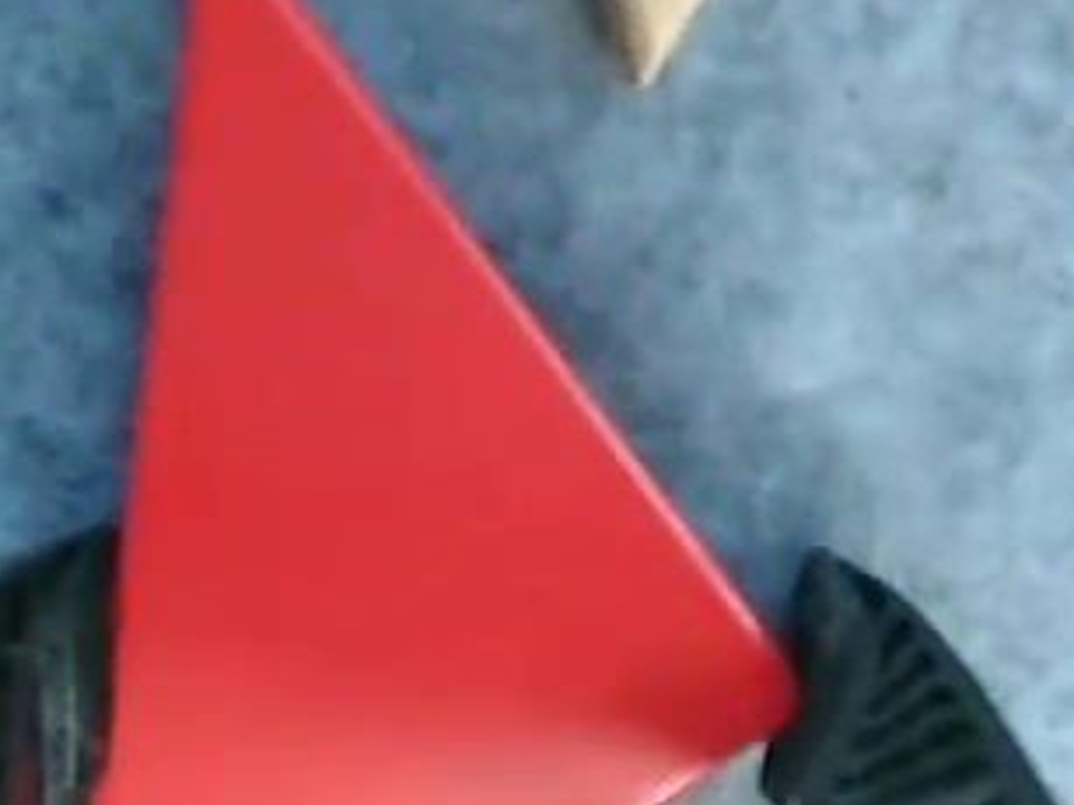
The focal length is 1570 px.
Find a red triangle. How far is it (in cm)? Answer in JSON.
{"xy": [432, 645], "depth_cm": 10.7}
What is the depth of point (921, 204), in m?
0.113
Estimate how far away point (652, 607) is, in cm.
10.5
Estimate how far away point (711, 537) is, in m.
0.118
